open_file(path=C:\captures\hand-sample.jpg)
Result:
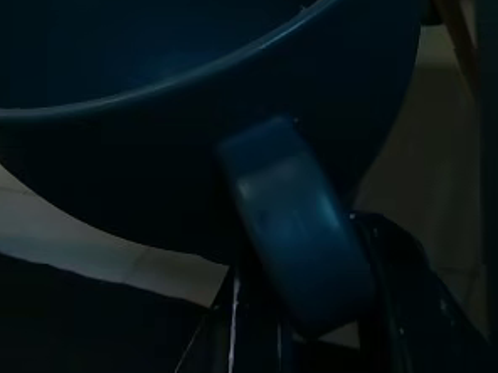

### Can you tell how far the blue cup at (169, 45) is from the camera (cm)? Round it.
The blue cup at (169, 45) has a depth from the camera of 18 cm.

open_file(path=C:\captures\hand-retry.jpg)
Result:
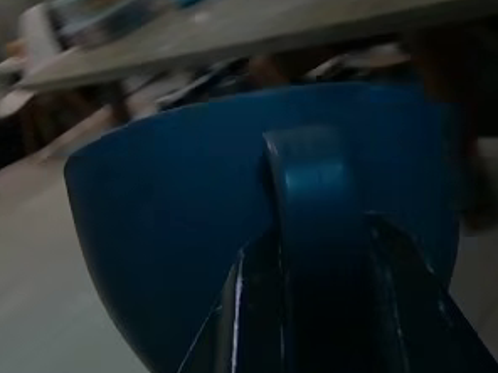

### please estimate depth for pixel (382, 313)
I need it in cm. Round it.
In camera coordinates, pixel (382, 313) has a depth of 8 cm.

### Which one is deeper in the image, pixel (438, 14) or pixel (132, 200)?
Of the two, pixel (132, 200) and pixel (438, 14), the farther is pixel (438, 14).

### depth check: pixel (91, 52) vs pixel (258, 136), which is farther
Comparing pixel (91, 52) with pixel (258, 136), the object at greater depth is pixel (91, 52).

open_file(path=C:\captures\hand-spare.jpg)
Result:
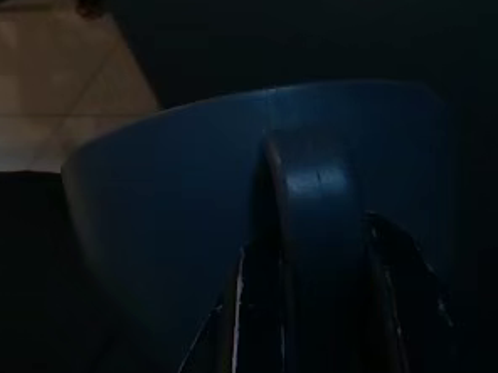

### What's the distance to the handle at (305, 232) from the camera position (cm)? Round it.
Relative to the camera, the handle at (305, 232) sits at a depth of 10 cm.

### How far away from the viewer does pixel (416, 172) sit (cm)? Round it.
The distance from the camera to pixel (416, 172) is 14 cm.

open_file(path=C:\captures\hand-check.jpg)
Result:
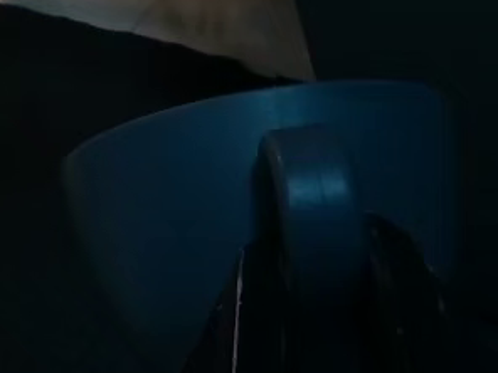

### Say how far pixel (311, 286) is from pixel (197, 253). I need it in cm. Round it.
The Euclidean distance from pixel (311, 286) to pixel (197, 253) measures 3 cm.

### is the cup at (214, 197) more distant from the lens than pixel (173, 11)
No

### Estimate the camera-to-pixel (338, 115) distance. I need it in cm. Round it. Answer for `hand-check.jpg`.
Pixel (338, 115) sits 11 cm from the camera.

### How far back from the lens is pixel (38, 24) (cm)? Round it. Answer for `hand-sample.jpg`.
The depth of pixel (38, 24) is 16 cm.

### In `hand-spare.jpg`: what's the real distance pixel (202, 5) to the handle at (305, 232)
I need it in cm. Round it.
The distance separating pixel (202, 5) and the handle at (305, 232) is roughly 39 cm.

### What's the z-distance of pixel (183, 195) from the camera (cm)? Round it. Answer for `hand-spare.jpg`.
Along the camera's viewing axis, pixel (183, 195) is 12 cm out.

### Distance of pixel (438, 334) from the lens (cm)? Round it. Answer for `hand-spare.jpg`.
The camera sees pixel (438, 334) at a depth of 8 cm.

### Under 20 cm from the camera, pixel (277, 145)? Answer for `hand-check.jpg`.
Yes

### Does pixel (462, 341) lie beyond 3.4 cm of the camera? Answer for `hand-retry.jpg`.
Yes

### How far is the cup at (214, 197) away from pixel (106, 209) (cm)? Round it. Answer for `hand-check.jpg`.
The straight-line distance between the cup at (214, 197) and pixel (106, 209) is 2 cm.

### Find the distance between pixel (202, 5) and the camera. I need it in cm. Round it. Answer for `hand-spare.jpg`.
From where the picture was taken, pixel (202, 5) is about 46 cm away.

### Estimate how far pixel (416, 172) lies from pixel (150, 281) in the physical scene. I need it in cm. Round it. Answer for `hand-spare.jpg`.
The actual distance between pixel (150, 281) and pixel (416, 172) is close to 6 cm.

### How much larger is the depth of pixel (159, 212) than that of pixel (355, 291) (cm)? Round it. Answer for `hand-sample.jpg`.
Along the optical axis, pixel (159, 212) is offset behind pixel (355, 291) by 3 cm.

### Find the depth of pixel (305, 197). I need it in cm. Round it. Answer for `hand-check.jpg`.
From where the picture was taken, pixel (305, 197) is about 9 cm away.

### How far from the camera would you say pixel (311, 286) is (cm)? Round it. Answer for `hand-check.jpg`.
The estimated depth of pixel (311, 286) from the camera is 9 cm.

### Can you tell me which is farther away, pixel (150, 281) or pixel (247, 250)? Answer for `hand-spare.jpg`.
Of pixel (150, 281) and pixel (247, 250), the one sitting further away is pixel (150, 281).

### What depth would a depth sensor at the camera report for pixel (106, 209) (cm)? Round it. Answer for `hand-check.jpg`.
The z-distance from the camera to pixel (106, 209) is 12 cm.

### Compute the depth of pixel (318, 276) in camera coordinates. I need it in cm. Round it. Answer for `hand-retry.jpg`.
Pixel (318, 276) sits 9 cm from the camera.

